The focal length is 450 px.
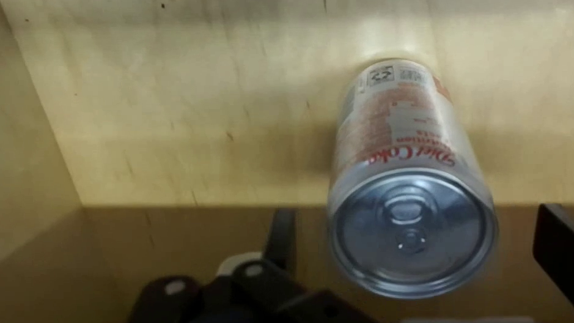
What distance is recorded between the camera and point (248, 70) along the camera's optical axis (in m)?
0.232

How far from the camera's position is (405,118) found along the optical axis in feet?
0.520

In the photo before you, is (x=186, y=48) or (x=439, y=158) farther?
(x=186, y=48)

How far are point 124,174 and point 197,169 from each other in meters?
0.045

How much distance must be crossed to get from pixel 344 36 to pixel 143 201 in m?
0.160

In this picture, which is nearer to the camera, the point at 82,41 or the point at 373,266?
the point at 373,266

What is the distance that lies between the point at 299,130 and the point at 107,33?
107 mm

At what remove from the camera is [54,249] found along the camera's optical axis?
0.269 m

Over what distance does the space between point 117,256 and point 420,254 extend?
0.232 metres

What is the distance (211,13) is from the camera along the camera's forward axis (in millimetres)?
221

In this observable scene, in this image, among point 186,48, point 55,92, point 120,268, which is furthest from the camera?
point 120,268

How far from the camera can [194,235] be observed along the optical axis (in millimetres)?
293

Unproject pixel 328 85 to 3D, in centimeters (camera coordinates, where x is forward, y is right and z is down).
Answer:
(22.9, 2.2, -3.9)

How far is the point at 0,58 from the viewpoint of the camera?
0.774ft

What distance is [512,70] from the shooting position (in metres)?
0.210

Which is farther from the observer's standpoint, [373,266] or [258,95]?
[258,95]

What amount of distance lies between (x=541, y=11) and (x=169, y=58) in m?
0.181

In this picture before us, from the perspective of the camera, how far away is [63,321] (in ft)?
0.903

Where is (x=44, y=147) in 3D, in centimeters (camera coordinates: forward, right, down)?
(26.3, -13.3, -0.7)

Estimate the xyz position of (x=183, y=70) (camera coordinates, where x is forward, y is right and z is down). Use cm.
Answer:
(23.8, -5.3, -4.7)

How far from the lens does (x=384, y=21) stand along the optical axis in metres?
0.209

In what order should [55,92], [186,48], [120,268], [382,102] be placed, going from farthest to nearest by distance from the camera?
[120,268] → [55,92] → [186,48] → [382,102]

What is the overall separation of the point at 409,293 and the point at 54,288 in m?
0.211
